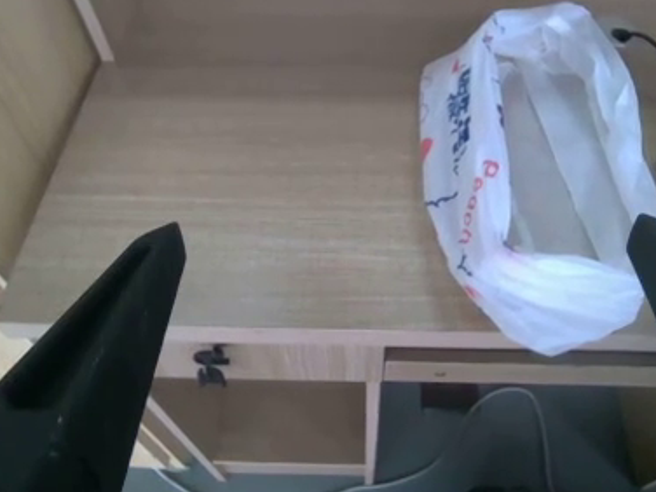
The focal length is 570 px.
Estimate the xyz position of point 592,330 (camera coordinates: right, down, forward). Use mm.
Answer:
(184, 60, 401)

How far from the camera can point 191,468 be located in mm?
1051

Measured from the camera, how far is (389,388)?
1.12 meters

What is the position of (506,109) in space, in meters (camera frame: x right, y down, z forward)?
(0.174, -0.134, 0.572)

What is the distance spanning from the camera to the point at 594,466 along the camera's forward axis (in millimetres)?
1017

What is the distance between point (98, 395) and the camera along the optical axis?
8.9cm

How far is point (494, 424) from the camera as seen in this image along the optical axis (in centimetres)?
106.8

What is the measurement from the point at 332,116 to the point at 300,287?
199 mm

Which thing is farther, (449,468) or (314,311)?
(449,468)

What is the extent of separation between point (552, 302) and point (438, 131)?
18.6 centimetres

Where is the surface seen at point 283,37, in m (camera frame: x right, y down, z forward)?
(-0.051, -0.231, 0.656)

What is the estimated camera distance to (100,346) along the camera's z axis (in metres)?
0.09

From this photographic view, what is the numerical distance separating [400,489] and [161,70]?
2.583 feet

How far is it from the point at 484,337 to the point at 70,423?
0.39m

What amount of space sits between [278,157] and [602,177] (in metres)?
0.29

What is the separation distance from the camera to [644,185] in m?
0.46

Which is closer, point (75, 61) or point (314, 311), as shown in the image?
point (314, 311)

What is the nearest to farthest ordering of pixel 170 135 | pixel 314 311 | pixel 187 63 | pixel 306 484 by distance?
pixel 314 311 → pixel 170 135 → pixel 187 63 → pixel 306 484

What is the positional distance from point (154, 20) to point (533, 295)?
53.3 centimetres

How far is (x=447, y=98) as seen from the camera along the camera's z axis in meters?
0.51

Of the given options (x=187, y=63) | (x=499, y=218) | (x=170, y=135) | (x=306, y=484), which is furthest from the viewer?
(x=306, y=484)

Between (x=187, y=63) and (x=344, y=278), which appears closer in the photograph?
(x=344, y=278)

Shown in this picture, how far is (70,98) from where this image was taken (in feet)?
1.95
